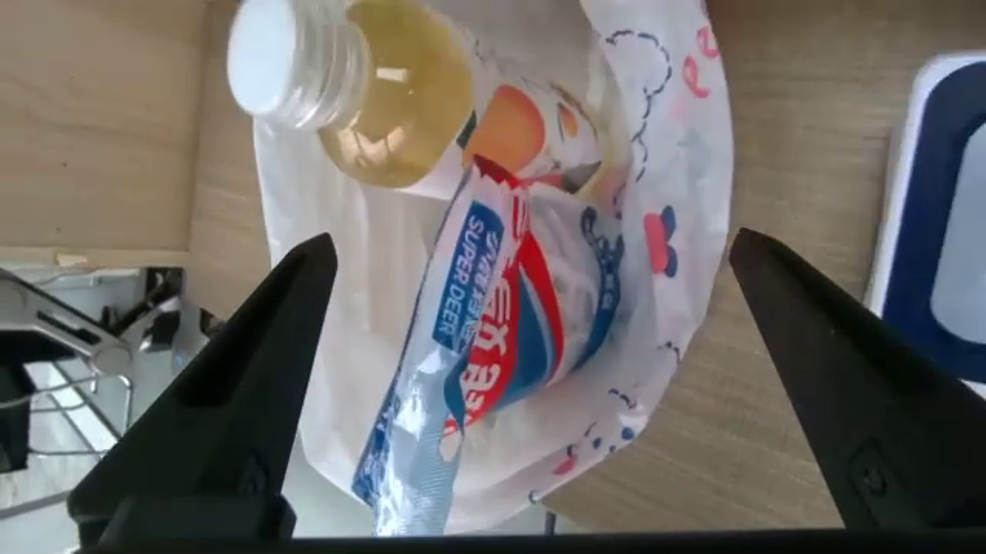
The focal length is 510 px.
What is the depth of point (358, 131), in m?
0.163
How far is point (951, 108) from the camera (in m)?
0.145
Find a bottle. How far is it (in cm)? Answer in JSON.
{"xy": [372, 74], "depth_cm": 15.1}
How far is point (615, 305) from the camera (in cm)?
25.5
